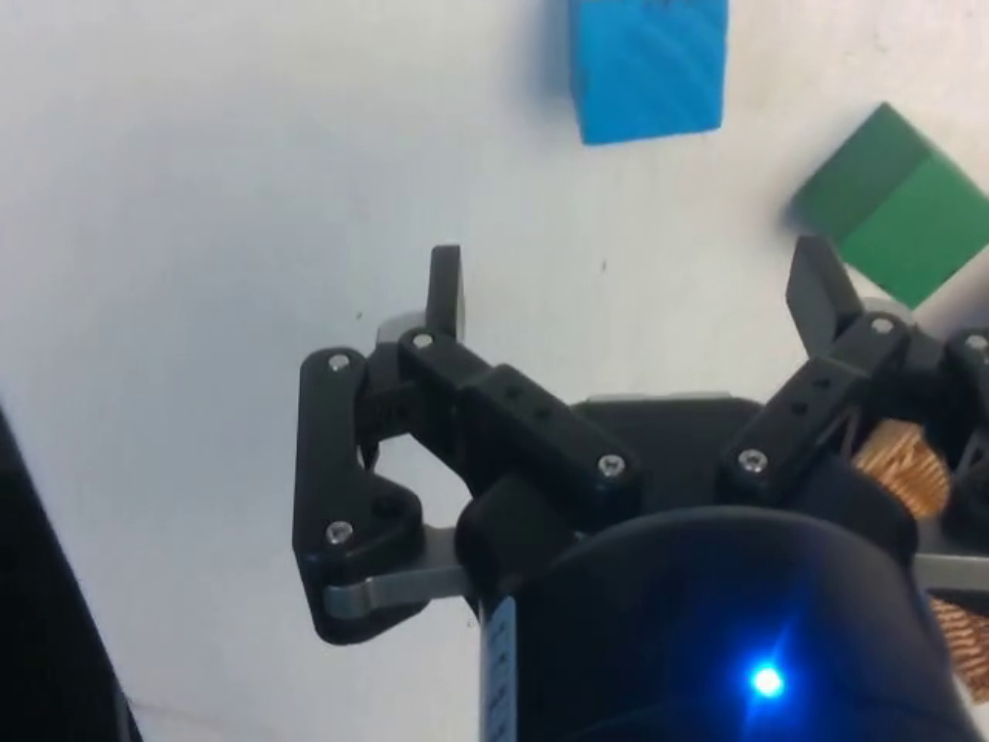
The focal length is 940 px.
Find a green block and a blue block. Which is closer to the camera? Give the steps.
Green block: at (897, 209), depth ~ 35.4 cm
Blue block: at (649, 67), depth ~ 31.3 cm
Depths: 31.3 < 35.4
Answer: blue block
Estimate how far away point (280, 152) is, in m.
0.388
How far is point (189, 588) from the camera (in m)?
0.544
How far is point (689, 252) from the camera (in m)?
0.421
